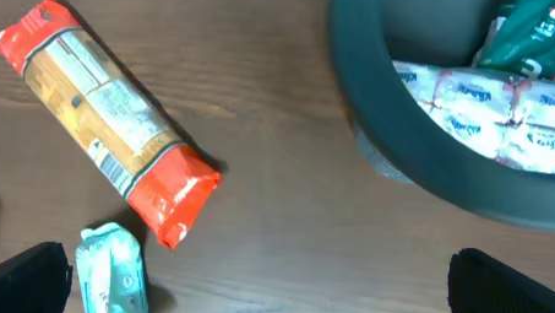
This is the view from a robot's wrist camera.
Is the red-ended packet seen at x=156, y=172's width under 18 centimetres? Yes.
Along the viewing direction, how far away is the red-ended packet seen at x=156, y=172? [cm] A rough figure will do. Digits only. 37
